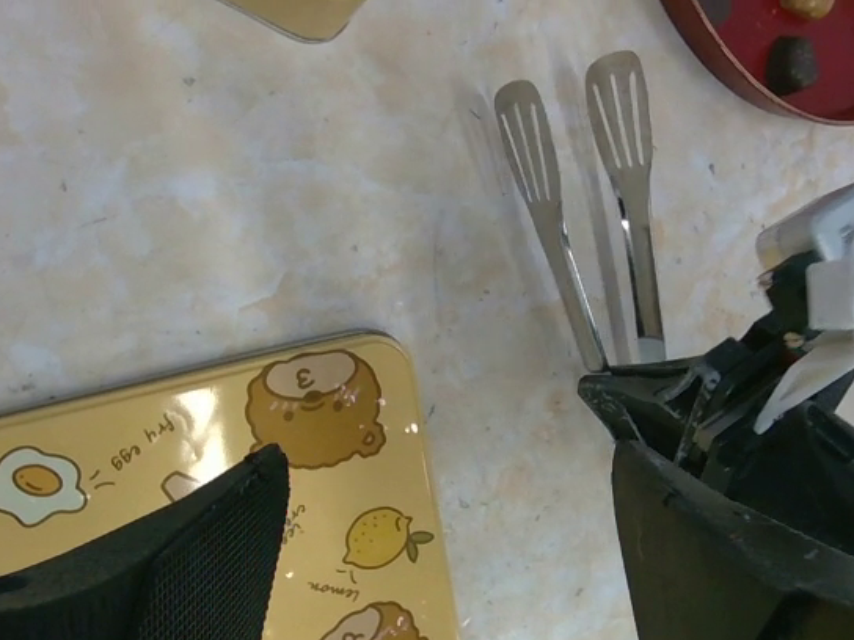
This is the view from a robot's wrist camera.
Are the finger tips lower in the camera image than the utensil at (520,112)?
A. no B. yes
B
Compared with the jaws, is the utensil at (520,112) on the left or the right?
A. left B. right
B
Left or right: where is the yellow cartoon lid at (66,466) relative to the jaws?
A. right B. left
B
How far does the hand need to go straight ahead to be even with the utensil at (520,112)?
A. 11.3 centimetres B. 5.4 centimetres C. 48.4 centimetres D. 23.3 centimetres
D
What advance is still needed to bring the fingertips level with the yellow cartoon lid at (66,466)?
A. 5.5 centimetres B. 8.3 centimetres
A
